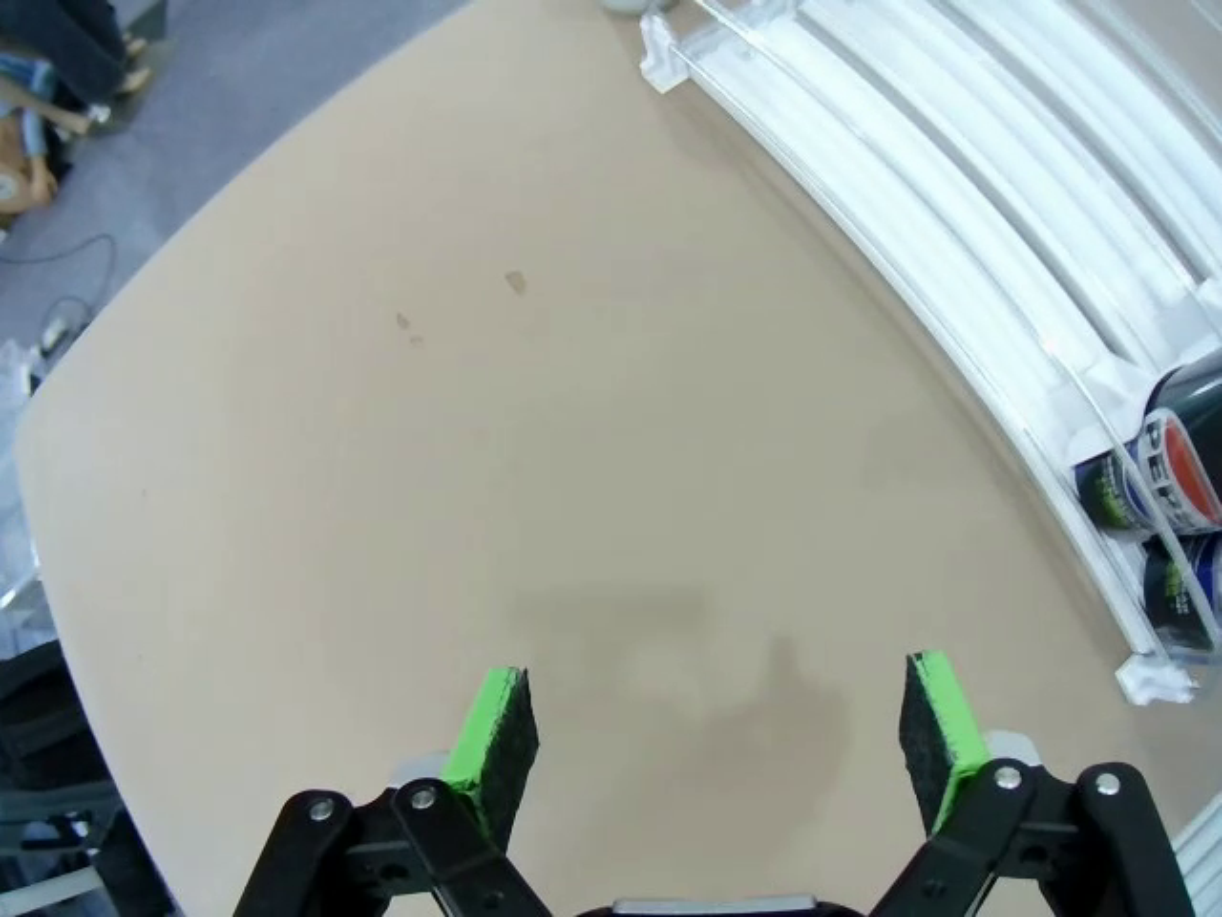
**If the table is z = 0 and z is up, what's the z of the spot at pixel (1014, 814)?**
Its height is 7.3 inches.

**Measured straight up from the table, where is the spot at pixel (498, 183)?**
Its height is 0.0 inches.

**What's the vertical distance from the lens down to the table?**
The camera is at 11.0 inches.

